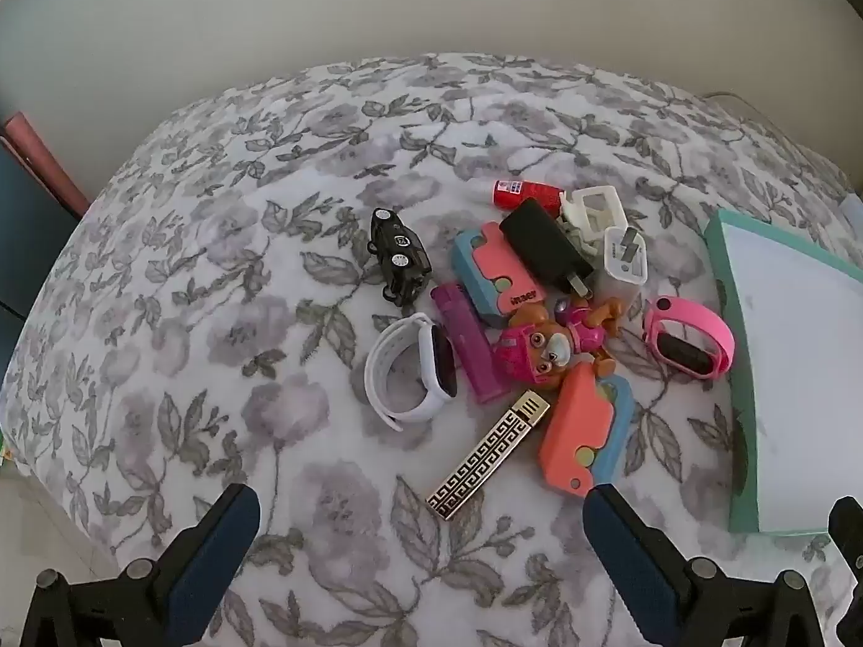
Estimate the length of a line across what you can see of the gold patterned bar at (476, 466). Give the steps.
True span ≈ 7.9 cm
Edges: (436, 512), (540, 396)
Apparent span = √((540 − 436)² + (512 − 396)²) = 156 px
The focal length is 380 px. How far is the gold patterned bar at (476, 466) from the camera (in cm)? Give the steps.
Depth = focal length × true span / apparent span = 380 × 7.9 / 156 = 19.2 cm
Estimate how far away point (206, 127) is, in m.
0.440
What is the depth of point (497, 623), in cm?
16.9
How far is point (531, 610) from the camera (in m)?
0.169
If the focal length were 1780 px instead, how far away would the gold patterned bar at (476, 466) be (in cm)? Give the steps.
Depth = focal length × true span / apparent span = 1780 × 7.9 / 156 = 90.1 cm
